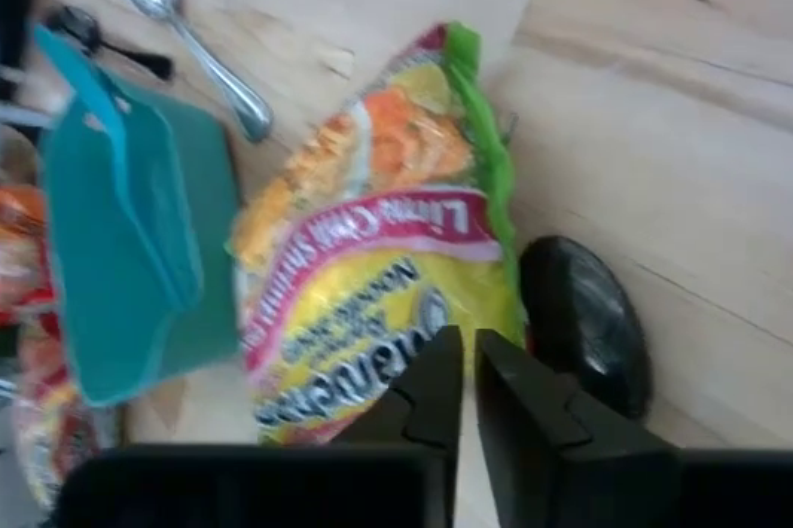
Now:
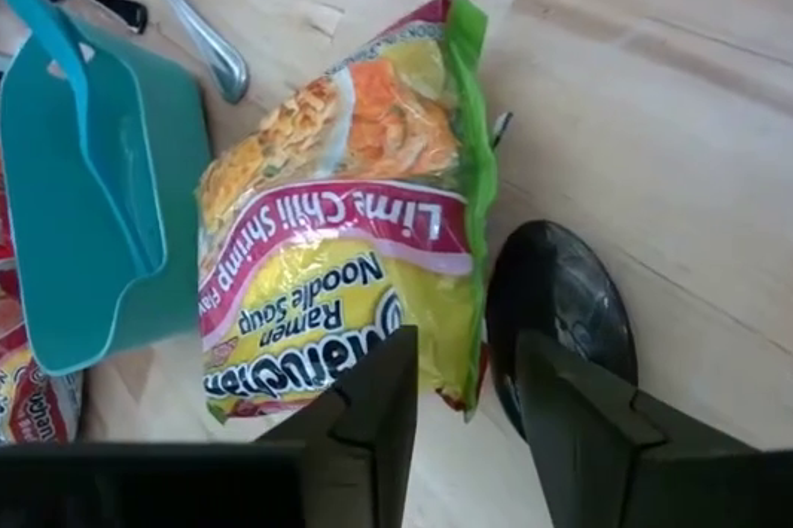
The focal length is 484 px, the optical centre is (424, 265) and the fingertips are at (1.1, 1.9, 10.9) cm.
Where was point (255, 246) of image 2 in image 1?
[296, 274]
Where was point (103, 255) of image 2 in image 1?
[140, 292]
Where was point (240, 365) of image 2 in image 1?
[291, 389]
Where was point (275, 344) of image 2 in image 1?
[325, 362]
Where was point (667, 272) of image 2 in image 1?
[674, 277]
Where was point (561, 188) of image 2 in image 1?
[569, 205]
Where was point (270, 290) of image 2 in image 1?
[313, 315]
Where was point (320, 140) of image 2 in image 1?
[344, 167]
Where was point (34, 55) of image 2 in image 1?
[77, 110]
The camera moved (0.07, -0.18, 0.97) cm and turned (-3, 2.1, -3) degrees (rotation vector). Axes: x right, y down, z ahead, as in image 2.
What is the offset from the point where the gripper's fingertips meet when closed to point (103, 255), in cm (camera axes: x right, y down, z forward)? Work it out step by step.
Match in image 1: (140, 292)
Lens distortion: small, but the point shifts too little to triangulate reliably
Depth by eye ≈ 26.9 cm
Right of the camera ≈ -18.1 cm
Down from the camera ≈ -0.6 cm
From the fingertips = (right, down, depth) − fingertips = (-18.1, -0.6, 26.9) − (1.1, 1.9, 10.9) = (-19.2, -2.5, 16.0) cm
Is that point where the fingertips would close? no
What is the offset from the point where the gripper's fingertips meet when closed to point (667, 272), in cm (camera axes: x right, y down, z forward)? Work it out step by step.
Match in image 1: (674, 277)
Lens distortion: small, but the point shifts too little to triangulate reliably
Depth by eye ≈ 12.8 cm
Right of the camera = (x − centre x) × depth / focal length = (667 − 424) × 12.8 / 484 = 6.4 cm
Down from the camera = (y − centre y) × depth / focal length = (272 − 265) × 12.8 / 484 = 0.2 cm
From the fingertips = (right, down, depth) − fingertips = (6.4, 0.2, 12.8) − (1.1, 1.9, 10.9) = (5.3, -1.7, 1.9) cm
Is that point where the fingertips would close? no
